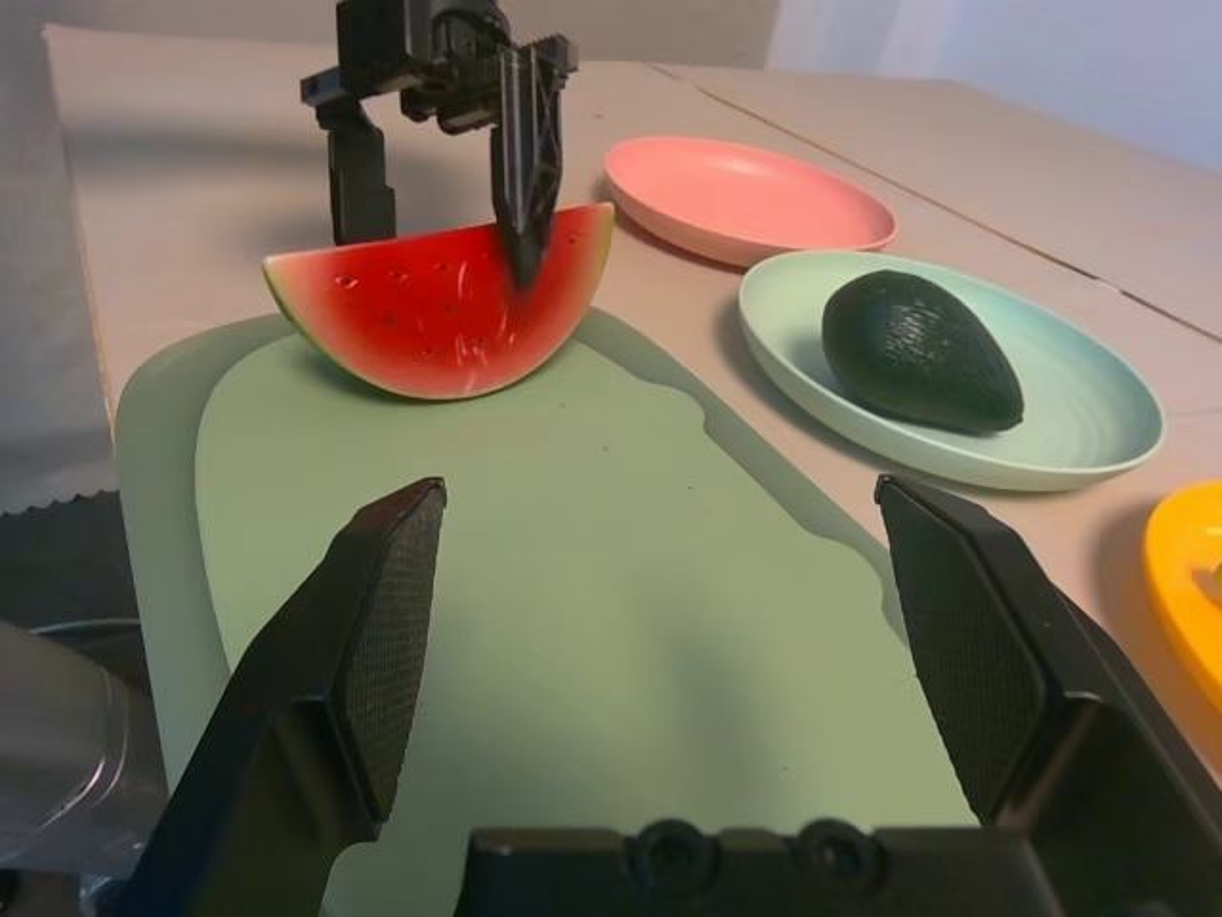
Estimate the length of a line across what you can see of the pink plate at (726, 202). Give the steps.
Real size ≈ 18.3 cm
Endpoints: (609, 179), (892, 235)
Apparent size = √((892 - 609)² + (235 - 179)²) = 288 px
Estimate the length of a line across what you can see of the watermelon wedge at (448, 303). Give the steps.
Real size ≈ 6.1 cm
Endpoints: (437, 234), (463, 396)
Apparent size = √((463 - 437)² + (396 - 234)²) = 164 px
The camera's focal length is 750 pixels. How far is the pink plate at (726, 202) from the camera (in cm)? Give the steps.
Distance = focal length · real size / apparent size = 750 · 18.3 / 288 = 47.7 cm
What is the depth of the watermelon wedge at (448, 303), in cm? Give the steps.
Distance = focal length · real size / apparent size = 750 · 6.1 / 164 = 27.9 cm
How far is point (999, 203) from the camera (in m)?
0.656
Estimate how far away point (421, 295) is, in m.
0.269
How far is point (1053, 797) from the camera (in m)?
0.082
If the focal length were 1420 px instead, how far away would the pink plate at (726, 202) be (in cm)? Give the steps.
Distance = focal length · real size / apparent size = 1420 · 18.3 / 288 = 90.2 cm
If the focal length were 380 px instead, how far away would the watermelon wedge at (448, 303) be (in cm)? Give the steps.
Distance = focal length · real size / apparent size = 380 · 6.1 / 164 = 14.1 cm
